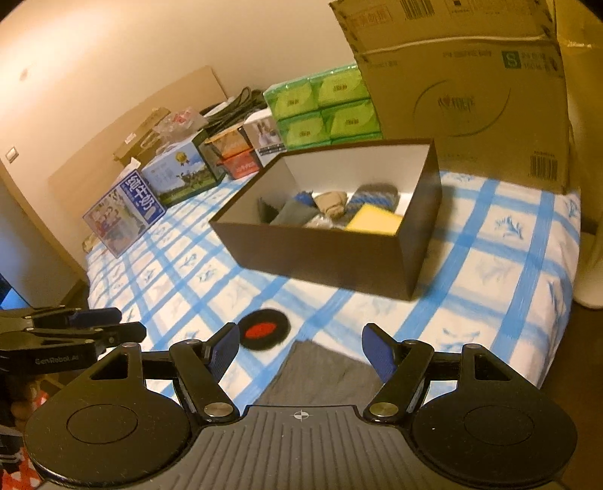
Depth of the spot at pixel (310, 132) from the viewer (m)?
0.656
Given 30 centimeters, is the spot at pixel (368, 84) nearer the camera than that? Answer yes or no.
no
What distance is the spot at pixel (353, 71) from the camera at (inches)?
19.7
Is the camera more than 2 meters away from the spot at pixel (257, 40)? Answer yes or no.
no
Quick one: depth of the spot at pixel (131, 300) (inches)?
25.6
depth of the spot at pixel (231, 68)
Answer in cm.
148.9
